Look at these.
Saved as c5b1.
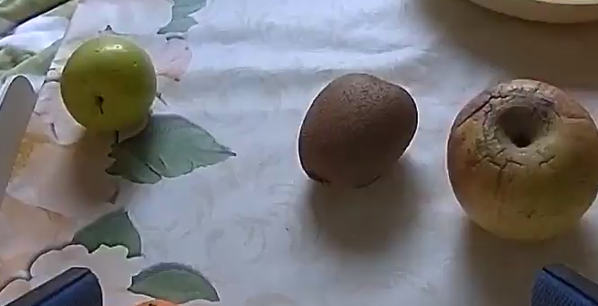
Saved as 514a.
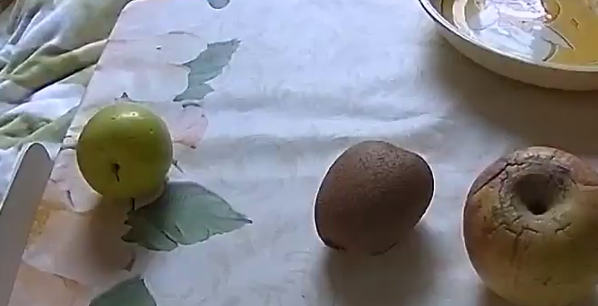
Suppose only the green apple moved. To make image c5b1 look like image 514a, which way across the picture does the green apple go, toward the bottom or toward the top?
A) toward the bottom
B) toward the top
A) toward the bottom
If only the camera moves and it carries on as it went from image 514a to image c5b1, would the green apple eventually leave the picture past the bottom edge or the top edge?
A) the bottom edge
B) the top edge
B) the top edge
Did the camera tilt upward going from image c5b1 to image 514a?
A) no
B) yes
B) yes
